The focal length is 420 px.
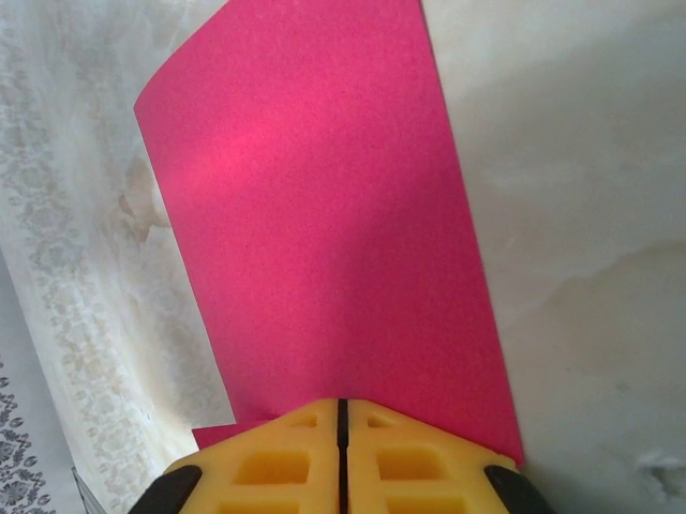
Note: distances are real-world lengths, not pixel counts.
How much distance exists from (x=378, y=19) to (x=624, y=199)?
43mm

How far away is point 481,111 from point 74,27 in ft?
0.545

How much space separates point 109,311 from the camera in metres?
0.223

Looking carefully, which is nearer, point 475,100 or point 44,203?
point 475,100

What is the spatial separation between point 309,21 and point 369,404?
0.073 meters

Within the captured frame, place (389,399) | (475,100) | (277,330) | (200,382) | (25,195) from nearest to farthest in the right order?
(475,100)
(389,399)
(277,330)
(200,382)
(25,195)

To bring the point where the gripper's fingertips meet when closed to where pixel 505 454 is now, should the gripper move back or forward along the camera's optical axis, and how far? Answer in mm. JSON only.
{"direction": "back", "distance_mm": 26}

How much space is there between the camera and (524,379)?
6.2cm

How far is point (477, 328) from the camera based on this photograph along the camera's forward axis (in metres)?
0.066

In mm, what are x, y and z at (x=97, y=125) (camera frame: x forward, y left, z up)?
(163, 96, 53)

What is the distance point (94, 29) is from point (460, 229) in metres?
0.147

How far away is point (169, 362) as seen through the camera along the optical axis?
17.5cm

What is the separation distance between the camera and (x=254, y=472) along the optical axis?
7.0 centimetres

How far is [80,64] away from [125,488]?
1.053 ft

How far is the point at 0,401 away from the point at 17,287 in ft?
0.531

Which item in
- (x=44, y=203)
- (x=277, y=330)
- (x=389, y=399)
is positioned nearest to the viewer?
(x=389, y=399)

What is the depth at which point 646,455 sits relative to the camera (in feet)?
0.174

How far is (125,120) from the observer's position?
0.142 m

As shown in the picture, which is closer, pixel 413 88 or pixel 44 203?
pixel 413 88

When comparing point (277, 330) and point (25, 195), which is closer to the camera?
point (277, 330)

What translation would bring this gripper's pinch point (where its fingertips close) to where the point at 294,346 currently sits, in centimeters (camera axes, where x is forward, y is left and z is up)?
(1.0, 1.3, 1.4)

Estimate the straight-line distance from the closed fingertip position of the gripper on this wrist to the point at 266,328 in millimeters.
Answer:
33

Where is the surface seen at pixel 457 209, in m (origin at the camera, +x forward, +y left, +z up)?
(0.063, -0.017, 0.008)

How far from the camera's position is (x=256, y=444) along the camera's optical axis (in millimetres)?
70

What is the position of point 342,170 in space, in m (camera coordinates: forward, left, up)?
(0.077, 0.000, 0.017)

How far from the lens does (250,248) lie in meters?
0.106

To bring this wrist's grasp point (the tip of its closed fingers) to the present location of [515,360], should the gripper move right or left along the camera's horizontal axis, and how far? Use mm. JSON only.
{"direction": "right", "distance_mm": 25}
